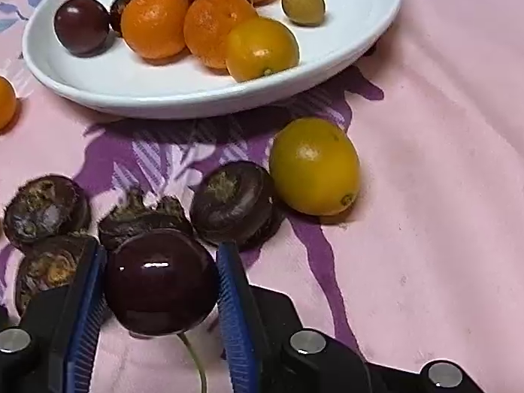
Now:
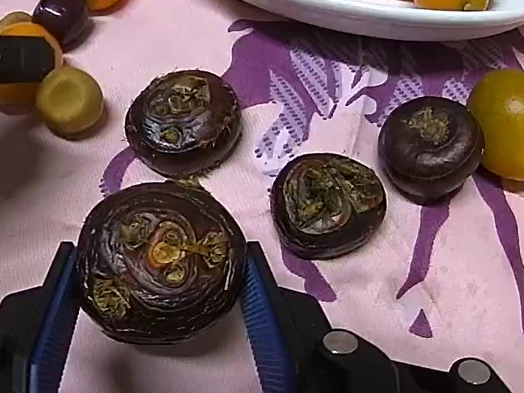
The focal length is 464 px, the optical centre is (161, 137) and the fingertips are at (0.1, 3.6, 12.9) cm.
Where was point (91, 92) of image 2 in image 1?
out of view
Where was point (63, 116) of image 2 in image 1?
out of view
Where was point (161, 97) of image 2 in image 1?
[23, 200]
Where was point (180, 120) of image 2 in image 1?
[35, 216]
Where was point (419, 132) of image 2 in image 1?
[214, 194]
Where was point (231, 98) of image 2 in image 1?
[72, 192]
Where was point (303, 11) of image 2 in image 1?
[127, 110]
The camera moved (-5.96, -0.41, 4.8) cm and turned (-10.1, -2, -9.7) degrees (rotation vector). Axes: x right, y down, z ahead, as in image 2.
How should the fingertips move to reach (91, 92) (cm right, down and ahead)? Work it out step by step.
Same point in image 1: out of view, so can't triangulate
Estimated depth: about 17.8 cm
Right of the camera = (x - centre x) * depth / focal length = (91 - 161) * 17.8 / 464 = -2.7 cm
Down from the camera = (y - centre y) * depth / focal length = (92 - 137) * 17.8 / 464 = -1.7 cm
From the fingertips = (right, down, depth) - fingertips = (-2.7, -1.7, 17.8) - (0.1, 3.6, 12.9) = (-2.8, -5.3, 4.9) cm
Would the fingertips close on that exact spot? no
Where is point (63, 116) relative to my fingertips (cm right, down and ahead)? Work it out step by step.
Same point in image 1: out of view, so can't triangulate
Estimated depth: about 17.3 cm
Right of the camera = (x - centre x) * depth / focal length = (63 - 161) * 17.3 / 464 = -3.7 cm
Down from the camera = (y - centre y) * depth / focal length = (116 - 137) * 17.3 / 464 = -0.8 cm
From the fingertips = (right, down, depth) - fingertips = (-3.7, -0.8, 17.3) - (0.1, 3.6, 12.9) = (-3.8, -4.4, 4.4) cm
Would the fingertips close on that exact spot? no
